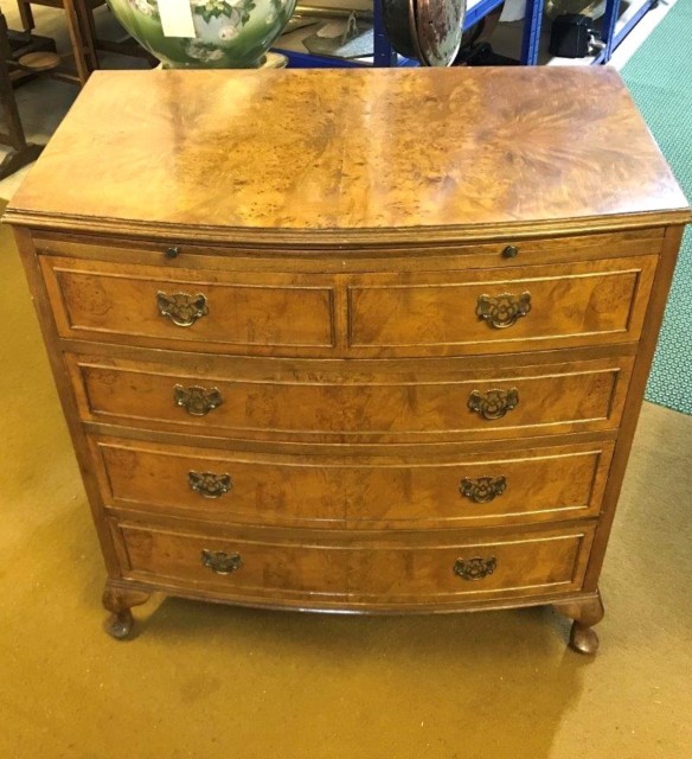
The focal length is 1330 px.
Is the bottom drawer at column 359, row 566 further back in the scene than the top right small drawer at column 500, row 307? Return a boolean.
true
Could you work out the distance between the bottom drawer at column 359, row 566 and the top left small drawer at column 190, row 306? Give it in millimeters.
Close to 493 mm.
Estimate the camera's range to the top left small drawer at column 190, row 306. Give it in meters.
It's about 1.641 m away.
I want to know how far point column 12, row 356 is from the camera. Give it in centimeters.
It's about 264.4 cm away.
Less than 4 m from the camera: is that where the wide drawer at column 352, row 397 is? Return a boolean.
true
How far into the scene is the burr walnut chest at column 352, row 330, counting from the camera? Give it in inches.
Estimated at 64.8 in.
